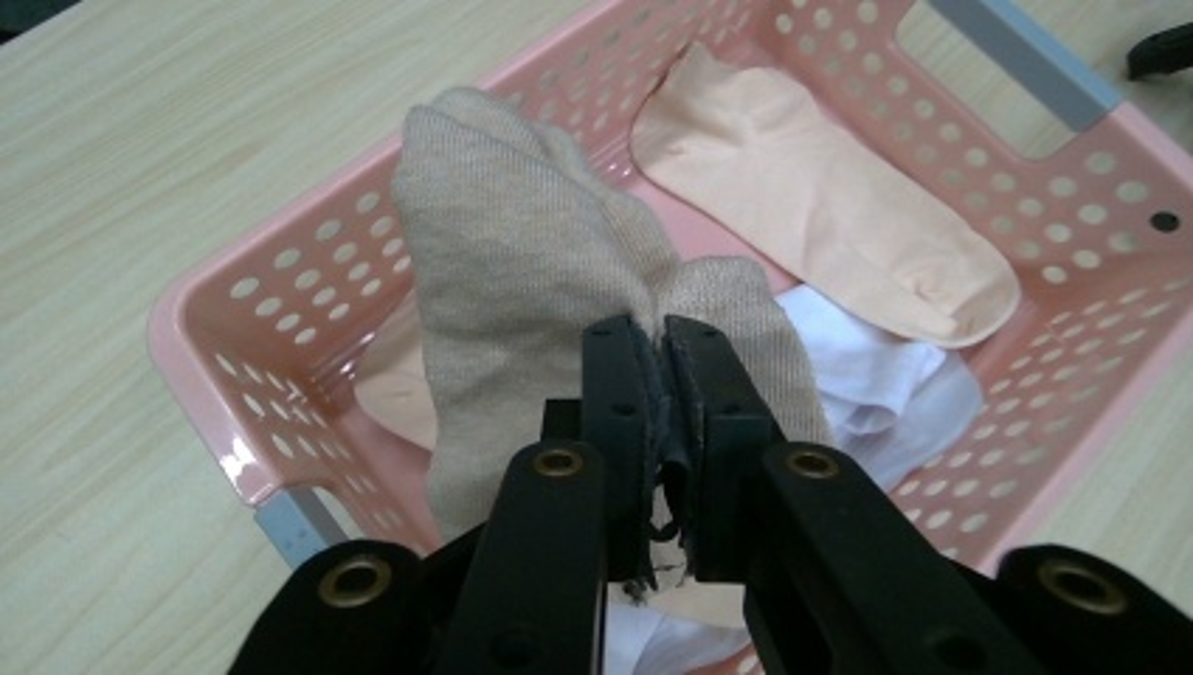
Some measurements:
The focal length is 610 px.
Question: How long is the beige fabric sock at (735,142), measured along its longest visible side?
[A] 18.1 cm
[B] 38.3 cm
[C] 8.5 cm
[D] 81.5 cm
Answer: [A]

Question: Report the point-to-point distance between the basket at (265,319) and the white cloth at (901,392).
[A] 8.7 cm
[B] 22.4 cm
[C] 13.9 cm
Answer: [B]

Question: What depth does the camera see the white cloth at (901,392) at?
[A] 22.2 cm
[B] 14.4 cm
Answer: [A]

